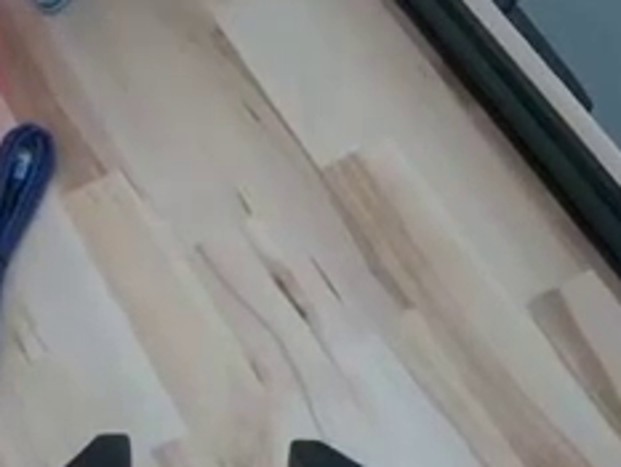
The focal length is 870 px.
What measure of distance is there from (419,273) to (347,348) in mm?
56

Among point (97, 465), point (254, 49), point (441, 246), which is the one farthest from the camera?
point (254, 49)

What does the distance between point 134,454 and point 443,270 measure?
18.5 centimetres

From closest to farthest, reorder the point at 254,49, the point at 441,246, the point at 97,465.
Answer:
the point at 97,465
the point at 441,246
the point at 254,49

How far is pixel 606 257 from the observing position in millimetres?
482

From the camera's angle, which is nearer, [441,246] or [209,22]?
[441,246]

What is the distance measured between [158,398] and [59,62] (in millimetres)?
215

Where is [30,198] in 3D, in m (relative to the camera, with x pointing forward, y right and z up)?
(0.463, -0.153, 0.020)

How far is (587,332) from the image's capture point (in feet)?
1.523

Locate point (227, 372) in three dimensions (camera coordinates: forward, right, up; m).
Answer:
(0.438, -0.042, -0.070)

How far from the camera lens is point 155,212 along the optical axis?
473 mm

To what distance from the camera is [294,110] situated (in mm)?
507

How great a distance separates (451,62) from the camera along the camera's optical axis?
20.61 inches

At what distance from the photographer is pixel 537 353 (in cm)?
45.7

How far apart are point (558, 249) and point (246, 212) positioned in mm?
161

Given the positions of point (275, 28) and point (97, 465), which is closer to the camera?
point (97, 465)

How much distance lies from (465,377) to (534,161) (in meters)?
0.126

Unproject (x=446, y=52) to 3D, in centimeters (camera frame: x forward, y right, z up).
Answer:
(52.5, 7.2, 10.0)

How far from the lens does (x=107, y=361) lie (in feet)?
1.423

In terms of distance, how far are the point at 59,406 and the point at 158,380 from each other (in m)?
0.052

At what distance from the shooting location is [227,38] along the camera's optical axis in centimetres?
52.5

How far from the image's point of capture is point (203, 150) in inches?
19.34
